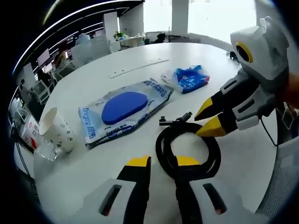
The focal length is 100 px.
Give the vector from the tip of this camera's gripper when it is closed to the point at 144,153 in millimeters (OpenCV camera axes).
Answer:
(-21, 11, 25)

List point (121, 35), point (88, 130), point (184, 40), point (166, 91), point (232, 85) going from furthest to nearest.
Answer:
point (121, 35) > point (184, 40) > point (166, 91) > point (88, 130) > point (232, 85)

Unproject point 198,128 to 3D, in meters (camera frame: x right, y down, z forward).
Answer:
(0.071, 0.025, 0.167)

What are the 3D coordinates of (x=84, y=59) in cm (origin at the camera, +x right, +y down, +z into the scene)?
(-79.3, -60.1, 70.9)

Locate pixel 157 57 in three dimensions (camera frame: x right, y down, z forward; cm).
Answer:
(-0.7, -30.8, 46.9)

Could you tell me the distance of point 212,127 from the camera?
12.0cm

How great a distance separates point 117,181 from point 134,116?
14.3 cm

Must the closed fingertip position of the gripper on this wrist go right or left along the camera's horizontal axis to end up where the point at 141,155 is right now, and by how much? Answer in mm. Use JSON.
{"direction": "left", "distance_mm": 25}

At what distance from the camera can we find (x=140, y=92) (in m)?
0.242

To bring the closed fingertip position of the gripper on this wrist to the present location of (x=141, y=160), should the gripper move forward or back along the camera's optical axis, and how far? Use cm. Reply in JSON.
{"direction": "back", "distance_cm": 2.6}

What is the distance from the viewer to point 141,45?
2.064 meters

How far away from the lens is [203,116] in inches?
6.30

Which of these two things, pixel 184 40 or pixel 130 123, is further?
pixel 184 40

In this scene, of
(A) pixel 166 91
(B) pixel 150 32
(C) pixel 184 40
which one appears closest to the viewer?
(A) pixel 166 91

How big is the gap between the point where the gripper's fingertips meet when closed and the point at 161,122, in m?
0.061

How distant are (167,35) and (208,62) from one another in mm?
2562

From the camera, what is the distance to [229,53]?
0.795 meters

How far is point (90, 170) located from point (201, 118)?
0.220 m

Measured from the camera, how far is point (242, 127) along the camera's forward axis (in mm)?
85

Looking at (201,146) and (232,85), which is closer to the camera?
(232,85)

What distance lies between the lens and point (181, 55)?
0.505 metres

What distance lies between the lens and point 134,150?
15.2cm

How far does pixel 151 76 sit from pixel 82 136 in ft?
0.896

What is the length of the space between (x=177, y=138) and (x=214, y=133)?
6.5 centimetres

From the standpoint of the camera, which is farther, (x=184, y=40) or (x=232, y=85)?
(x=184, y=40)

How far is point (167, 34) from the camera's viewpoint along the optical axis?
2210 millimetres

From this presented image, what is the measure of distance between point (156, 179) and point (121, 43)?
5721 millimetres
